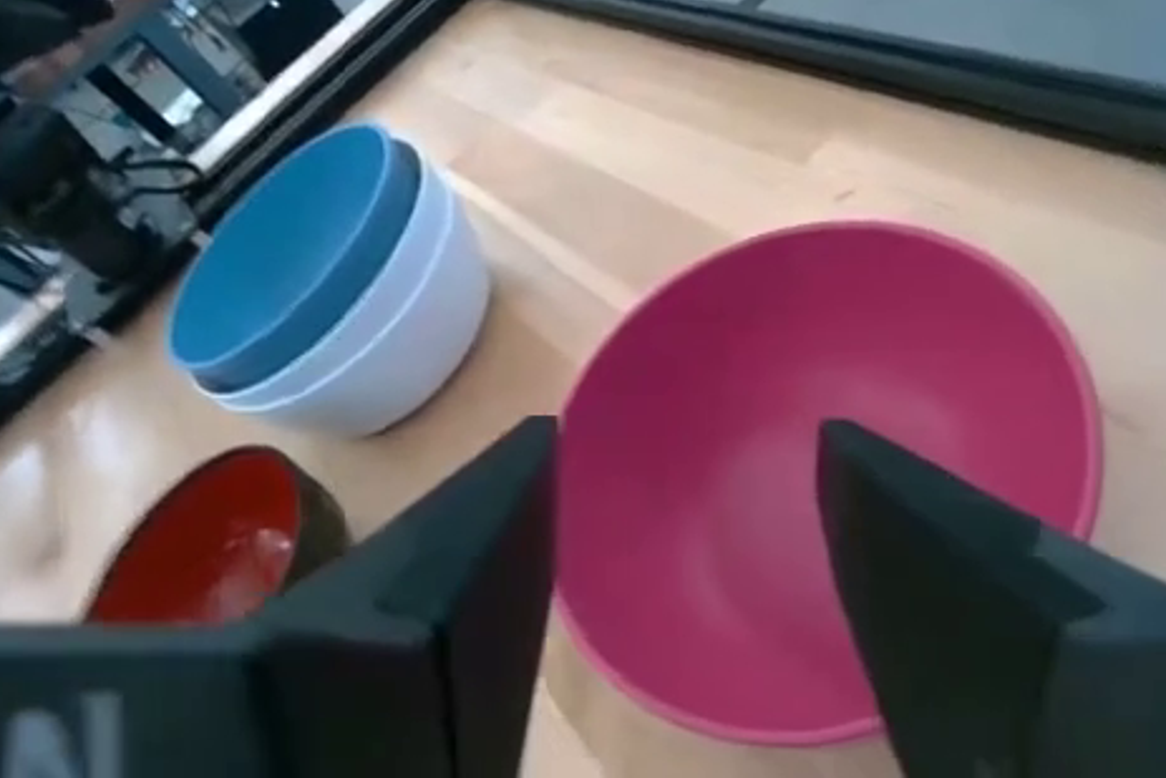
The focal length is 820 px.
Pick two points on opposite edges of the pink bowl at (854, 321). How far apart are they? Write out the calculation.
True span ≈ 14.9 cm
Edges: (598, 665), (1017, 277)
Span in the image = √((1017 - 598)² + (665 - 277)²) = 571 px
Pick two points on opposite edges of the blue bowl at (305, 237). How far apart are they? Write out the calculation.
True span ≈ 14.6 cm
Edges: (182, 366), (405, 143)
Span in the image = √((405 - 182)² + (366 - 143)²) = 315 px
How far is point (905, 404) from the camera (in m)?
0.255
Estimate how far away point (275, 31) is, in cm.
234.2
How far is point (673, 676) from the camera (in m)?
0.215
